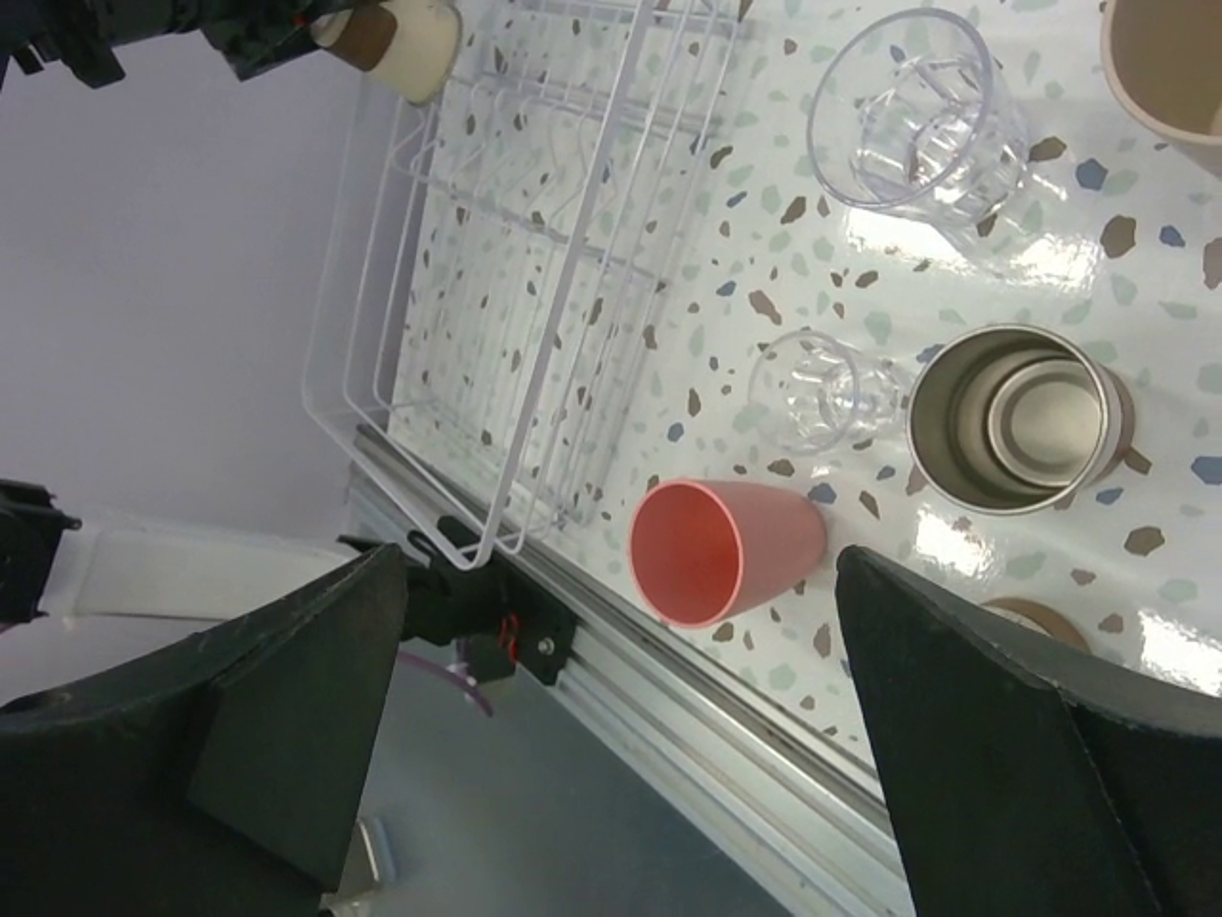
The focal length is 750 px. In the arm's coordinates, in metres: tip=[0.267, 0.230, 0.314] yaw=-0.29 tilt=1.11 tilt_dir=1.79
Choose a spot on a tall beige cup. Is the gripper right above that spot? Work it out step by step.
Tall beige cup: pixel (1159, 42)
Spot straight below the gripper: (1053, 515)
Gap right in the picture ≈ 0.062 m
Gap up in the picture ≈ 0.164 m
Picture right, in the arm's axes = (cos(yaw), sin(yaw)) = (cos(-0.29), sin(-0.29)) = (0.958, -0.286)
Picture up, in the arm's axes = (-sin(yaw), cos(yaw)) = (0.286, 0.958)
Move = gap right × picture right + gap up × picture up = 0.062 × (0.958, -0.286) + 0.164 × (0.286, 0.958) = (0.106, 0.139) m
Target = tip + move = (0.267, 0.230) + (0.106, 0.139) = (0.373, 0.369) m
Length of the move = √(0.106² + 0.139²) = 0.175 m
Lined up (within 0.02 m)? 0.175 ≥ 0.02, so no
